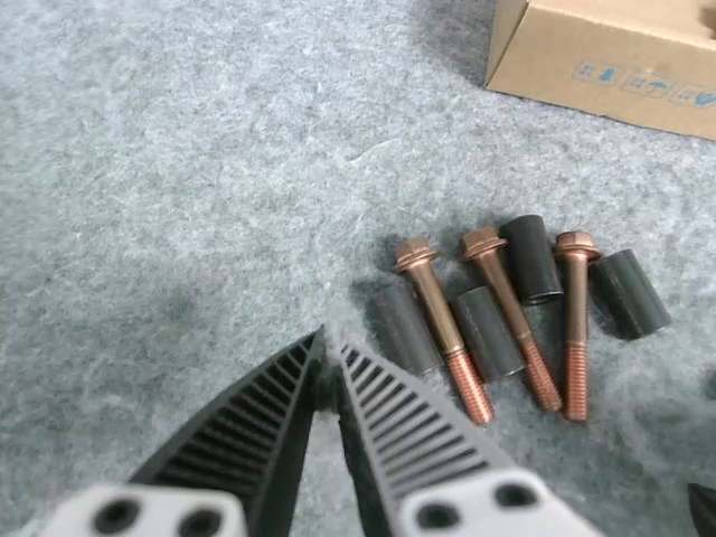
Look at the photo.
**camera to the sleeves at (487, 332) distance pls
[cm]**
Roughly 18.4 centimeters

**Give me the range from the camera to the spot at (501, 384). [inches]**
Roughly 7.5 inches

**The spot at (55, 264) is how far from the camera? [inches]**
Roughly 7.5 inches

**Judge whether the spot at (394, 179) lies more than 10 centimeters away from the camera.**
Yes

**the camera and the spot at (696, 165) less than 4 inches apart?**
No

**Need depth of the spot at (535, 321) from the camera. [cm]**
Roughly 20.1 centimeters

